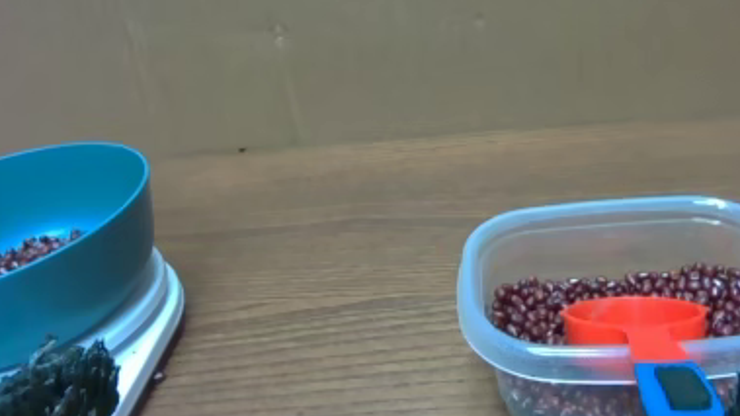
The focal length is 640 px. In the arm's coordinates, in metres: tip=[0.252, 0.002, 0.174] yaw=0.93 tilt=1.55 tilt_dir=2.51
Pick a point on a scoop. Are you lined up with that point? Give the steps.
Scoop: pixel (645, 311)
Where the gripper would land if it went straight down: below the image
Offset right in the image ~ 0.092 m
Offset up in the image ~ 0.180 m
Image right, in the arm's axes = (cos(yaw), sin(yaw)) = (cos(0.93), sin(0.93)) = (0.598, 0.802)
Image up, in the arm's axes = (-sin(yaw), cos(yaw)) = (-0.802, 0.598)
Move = offset right * image right + offset up * image up = 0.092 * (0.598, 0.802) + 0.180 * (-0.802, 0.598) = (-0.089, 0.181) m
New position = tip + move = (0.252, 0.002) + (-0.089, 0.181) = (0.163, 0.183) m
Length of the move = sqrt((-0.089)**2 + 0.181**2) = 0.202 m
Lined up (within 0.02 m)? 0.202 >= 0.02, so no
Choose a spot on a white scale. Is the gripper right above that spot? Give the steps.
White scale: pixel (137, 329)
Where the gripper would land if it went straight down: below the image
Offset right in the image ~ -0.189 m
Offset up in the image ~ 0.211 m
Image right, in the arm's axes = (cos(yaw), sin(yaw)) = (cos(0.93), sin(0.93)) = (0.598, 0.802)
Image up, in the arm's axes = (-sin(yaw), cos(yaw)) = (-0.802, 0.598)
Move = offset right * image right + offset up * image up = -0.189 * (0.598, 0.802) + 0.211 * (-0.802, 0.598) = (-0.282, -0.025) m
New position = tip + move = (0.252, 0.002) + (-0.282, -0.025) = (-0.030, -0.023) m
Length of the move = sqrt((-0.282)**2 + (-0.025)**2) = 0.283 m
Lined up (within 0.02 m)? 0.283 >= 0.02, so no
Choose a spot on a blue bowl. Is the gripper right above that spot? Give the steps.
Blue bowl: pixel (55, 190)
Where the gripper would land if it went straight down: below the image
Offset right in the image ~ -0.272 m
Offset up in the image ~ 0.303 m
Image right, in the arm's axes = (cos(yaw), sin(yaw)) = (cos(0.93), sin(0.93)) = (0.598, 0.802)
Image up, in the arm's axes = (-sin(yaw), cos(yaw)) = (-0.802, 0.598)
Move = offset right * image right + offset up * image up = -0.272 * (0.598, 0.802) + 0.303 * (-0.802, 0.598) = (-0.406, -0.037) m
New position = tip + move = (0.252, 0.002) + (-0.406, -0.037) = (-0.154, -0.035) m
Length of the move = sqrt((-0.406)**2 + (-0.037)**2) = 0.408 m
Lined up (within 0.02 m)? 0.408 >= 0.02, so no
